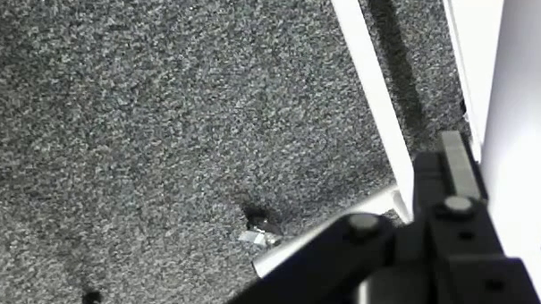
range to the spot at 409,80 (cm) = 101.9
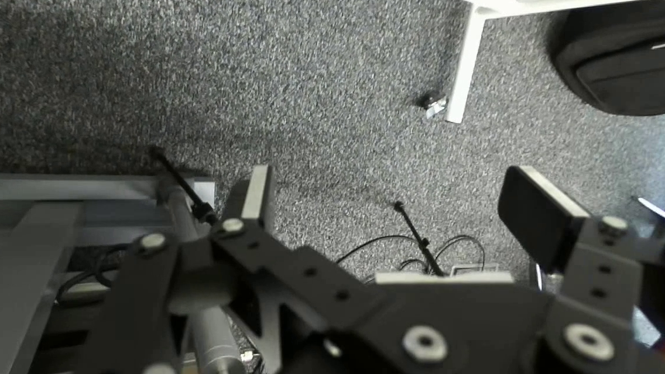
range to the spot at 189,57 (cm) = 83.5
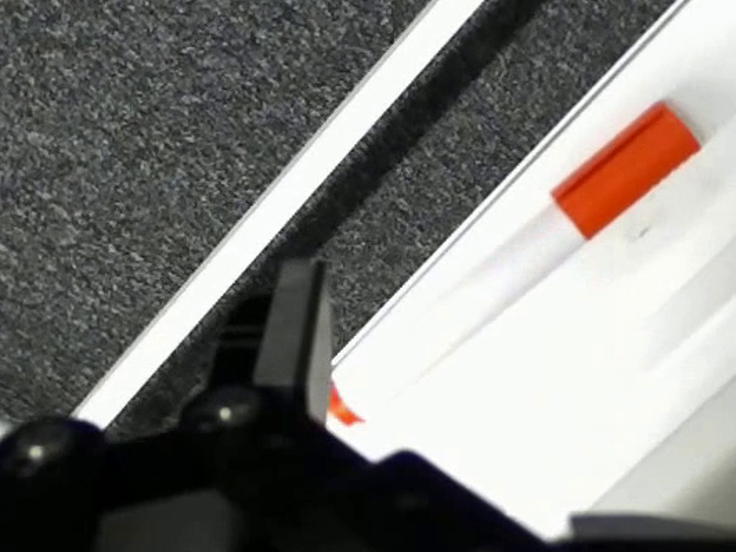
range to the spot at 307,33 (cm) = 90.0
